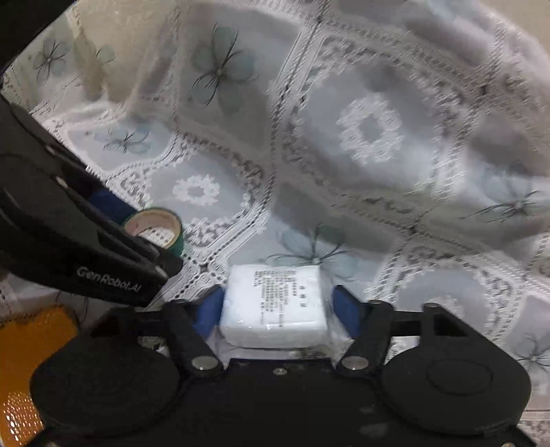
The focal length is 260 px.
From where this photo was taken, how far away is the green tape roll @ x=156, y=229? 148 mm
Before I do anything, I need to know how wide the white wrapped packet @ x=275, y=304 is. 49 mm
